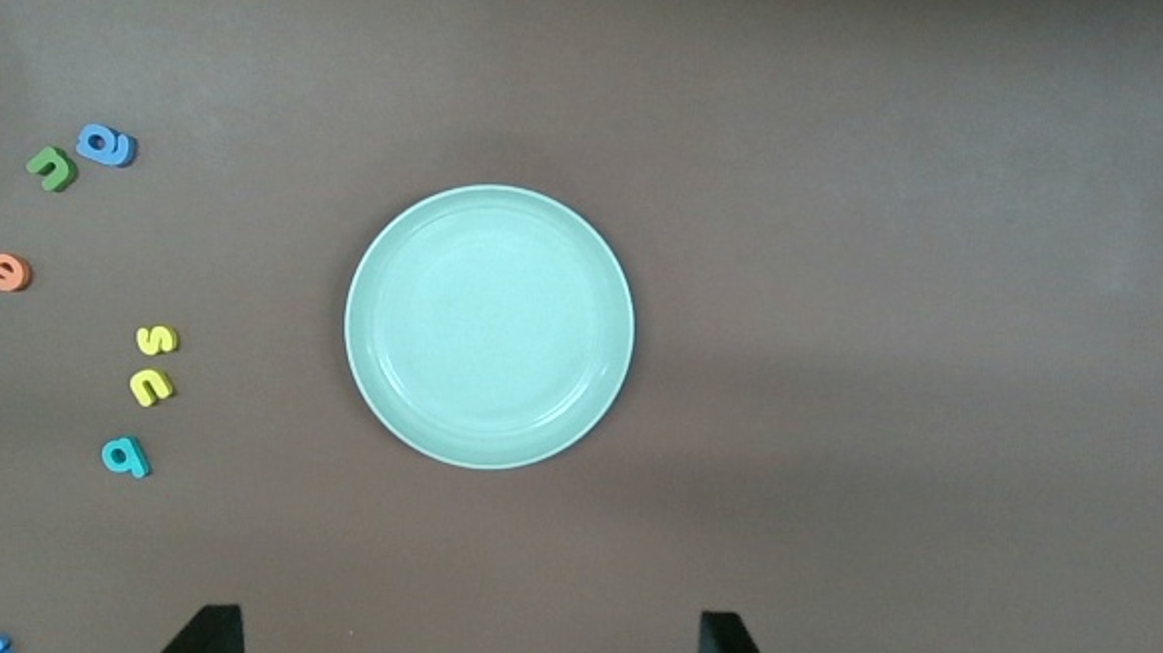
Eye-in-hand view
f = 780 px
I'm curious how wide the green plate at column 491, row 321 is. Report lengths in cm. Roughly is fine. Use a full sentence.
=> The green plate at column 491, row 321 is roughly 20 cm across.
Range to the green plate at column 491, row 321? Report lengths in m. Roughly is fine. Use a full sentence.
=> Seen from the camera, the green plate at column 491, row 321 lies at a depth of 0.55 m.
